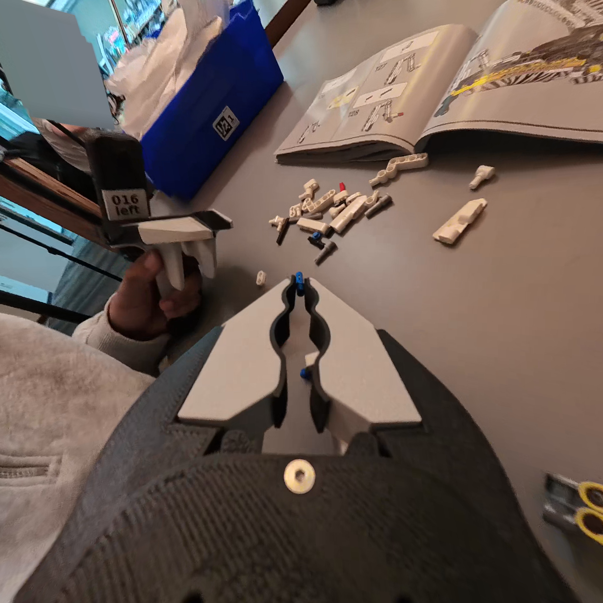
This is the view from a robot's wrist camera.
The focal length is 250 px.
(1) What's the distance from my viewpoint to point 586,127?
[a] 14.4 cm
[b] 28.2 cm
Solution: a
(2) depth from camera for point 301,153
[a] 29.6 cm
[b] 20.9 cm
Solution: a
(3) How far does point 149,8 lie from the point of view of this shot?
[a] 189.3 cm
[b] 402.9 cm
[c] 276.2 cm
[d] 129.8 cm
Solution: b
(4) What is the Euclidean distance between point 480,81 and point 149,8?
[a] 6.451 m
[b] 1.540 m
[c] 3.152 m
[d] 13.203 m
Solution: a
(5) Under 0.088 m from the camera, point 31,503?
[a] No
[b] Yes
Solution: a
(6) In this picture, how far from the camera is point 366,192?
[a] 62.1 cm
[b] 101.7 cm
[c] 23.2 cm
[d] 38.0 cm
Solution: c
